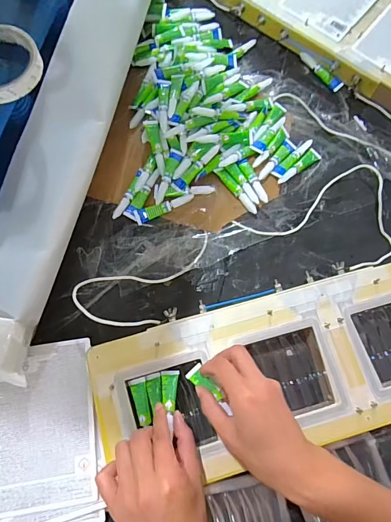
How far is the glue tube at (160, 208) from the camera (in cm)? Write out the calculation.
Edges: (134, 220), (193, 194)
Real span: about 8.6 cm
Span in the image = sqrt((193 - 134)^2 + (220 - 194)^2) = 64 px
Focal length: about 370 px
Distance = focal length * real span / span in the image = 370 * 8.6 / 64 = 49.7 cm
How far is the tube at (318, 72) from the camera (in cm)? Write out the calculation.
Edges: (299, 54), (341, 88)
Real span: about 8.5 cm
Span in the image = sqrt((341 - 299)^2 + (88 - 54)^2) = 54 px
Distance = focal length * real span / span in the image = 370 * 8.5 / 54 = 58.2 cm
